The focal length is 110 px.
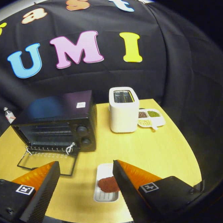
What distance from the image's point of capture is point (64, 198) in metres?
0.21

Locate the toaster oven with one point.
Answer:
(61, 124)

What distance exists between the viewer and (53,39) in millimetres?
553

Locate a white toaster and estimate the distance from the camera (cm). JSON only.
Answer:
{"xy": [123, 110], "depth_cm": 42.6}

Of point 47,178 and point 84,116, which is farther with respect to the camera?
point 84,116

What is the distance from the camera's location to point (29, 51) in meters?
0.55

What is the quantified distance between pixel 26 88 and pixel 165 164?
1098 mm

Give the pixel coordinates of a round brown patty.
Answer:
[107, 184]

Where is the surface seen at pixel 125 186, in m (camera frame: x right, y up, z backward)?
(0.021, -0.087, -0.086)

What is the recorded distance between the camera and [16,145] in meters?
0.41

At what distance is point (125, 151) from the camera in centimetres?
40.1

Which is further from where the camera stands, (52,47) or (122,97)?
(52,47)

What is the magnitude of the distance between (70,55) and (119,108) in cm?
60.2

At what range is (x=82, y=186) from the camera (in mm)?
267

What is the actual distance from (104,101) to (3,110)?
1021mm

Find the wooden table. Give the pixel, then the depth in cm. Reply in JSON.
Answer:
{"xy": [161, 151], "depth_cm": 37.9}

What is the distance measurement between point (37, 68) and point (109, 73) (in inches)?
22.28

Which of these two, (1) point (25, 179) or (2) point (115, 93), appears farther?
(2) point (115, 93)

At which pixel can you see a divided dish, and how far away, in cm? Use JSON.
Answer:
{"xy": [152, 118], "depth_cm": 53.0}

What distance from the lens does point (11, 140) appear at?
0.46 m

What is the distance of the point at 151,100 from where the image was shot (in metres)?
0.74

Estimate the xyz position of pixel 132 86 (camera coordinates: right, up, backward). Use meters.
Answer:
(0.185, 0.230, -0.876)
